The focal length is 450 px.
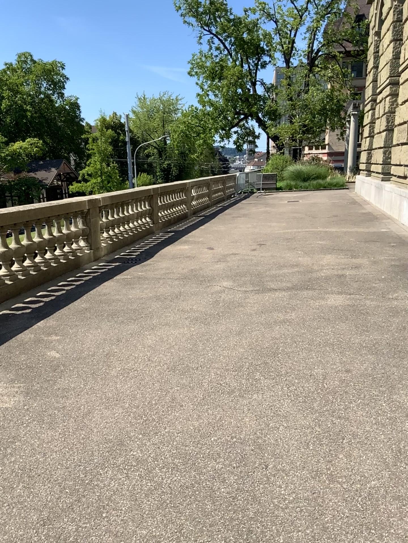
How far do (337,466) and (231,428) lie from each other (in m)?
0.62

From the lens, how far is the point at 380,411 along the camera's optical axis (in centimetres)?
268

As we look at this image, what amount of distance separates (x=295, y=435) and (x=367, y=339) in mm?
1554

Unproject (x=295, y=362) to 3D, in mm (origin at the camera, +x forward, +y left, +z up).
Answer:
(3398, -693, -732)

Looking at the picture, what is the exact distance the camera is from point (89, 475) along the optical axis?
2.25 meters

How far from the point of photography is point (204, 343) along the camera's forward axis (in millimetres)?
3832

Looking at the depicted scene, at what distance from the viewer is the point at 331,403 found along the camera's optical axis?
2793mm

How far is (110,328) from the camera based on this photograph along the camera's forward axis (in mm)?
4312

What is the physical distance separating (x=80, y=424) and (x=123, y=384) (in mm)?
519

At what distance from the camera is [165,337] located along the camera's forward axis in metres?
4.00

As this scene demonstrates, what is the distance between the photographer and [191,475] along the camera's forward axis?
221cm

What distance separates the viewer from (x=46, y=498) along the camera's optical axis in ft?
6.90

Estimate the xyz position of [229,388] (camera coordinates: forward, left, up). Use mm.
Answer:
(3053, -178, -829)

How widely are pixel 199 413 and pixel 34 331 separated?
7.83 ft

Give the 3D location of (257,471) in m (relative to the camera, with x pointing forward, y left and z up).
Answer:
(2.21, -0.26, -1.01)

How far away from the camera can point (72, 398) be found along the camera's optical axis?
3012mm

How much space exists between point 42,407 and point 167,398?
814 mm
